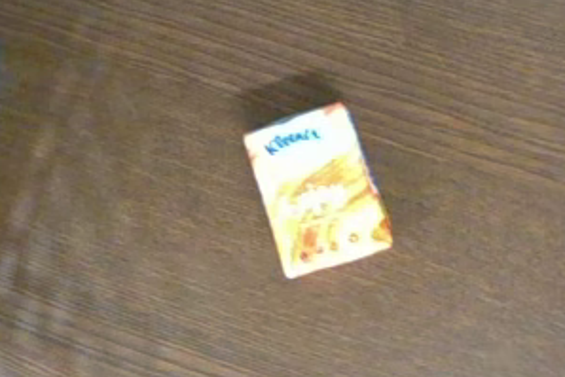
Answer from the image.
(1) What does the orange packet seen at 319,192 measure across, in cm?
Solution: 5.3
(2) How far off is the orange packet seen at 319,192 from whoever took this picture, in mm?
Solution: 297
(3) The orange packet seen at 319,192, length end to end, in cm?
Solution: 7.6
